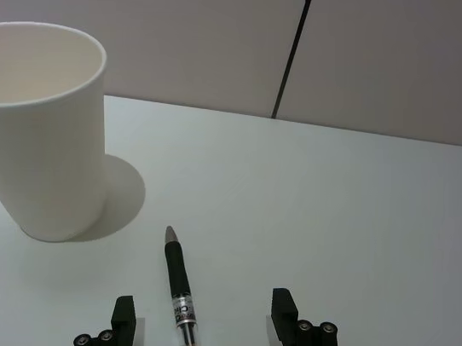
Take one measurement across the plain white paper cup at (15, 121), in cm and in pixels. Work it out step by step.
Physical size ≈ 12.5 cm
Edge pixels: (15, 22), (15, 222)
Size in pixels = 222 − 22 = 200 px
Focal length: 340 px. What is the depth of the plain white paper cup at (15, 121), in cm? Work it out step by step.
Depth = focal length × physical size ÷ size in pixels = 340 × 12.5 ÷ 200 = 21.2 cm
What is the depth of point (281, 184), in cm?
29.2
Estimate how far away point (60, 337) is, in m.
0.213
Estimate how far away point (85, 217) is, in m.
0.242
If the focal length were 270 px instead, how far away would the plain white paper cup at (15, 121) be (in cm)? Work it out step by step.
Depth = focal length × physical size ÷ size in pixels = 270 × 12.5 ÷ 200 = 16.9 cm
